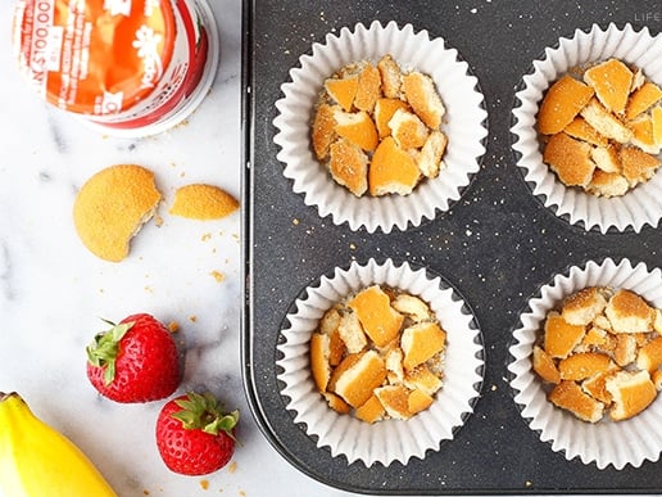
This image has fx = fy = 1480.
Input: Give the 3D distance separating the green strawberry leaves located at x=108, y=348 and the white cupcake liner located at x=453, y=125. Report lengths in mm. Answer in a sentence.
Output: They're about 142 millimetres apart.
Input: Estimate the true distance between the strawberry located at x=134, y=361 and pixel x=213, y=339. Report lengths in mm. Tell me briefly.
Output: Around 37 millimetres.
Input: Guess how far the white cupcake liner located at x=453, y=125 is from the lens. Report lengths in mm. Tell me briefly.
Output: Looks like 507 millimetres.
Input: Where along the depth axis is pixel x=230, y=326, counting from the camera (mm)? Answer in a sentence.
Output: It's about 540 millimetres away.
Input: Guess how far the strawberry located at x=134, y=361 is from the lens. Report lengths in mm. Tell me briefly.
Output: Estimated at 515 millimetres.
Input: Are the camera and the green strawberry leaves located at x=108, y=348 separated by more than 1000 millimetres?
Output: No.
Input: which is deeper pixel x=50, y=82 or pixel x=213, y=339
Answer in a sentence.
Output: The farther one is pixel x=213, y=339.
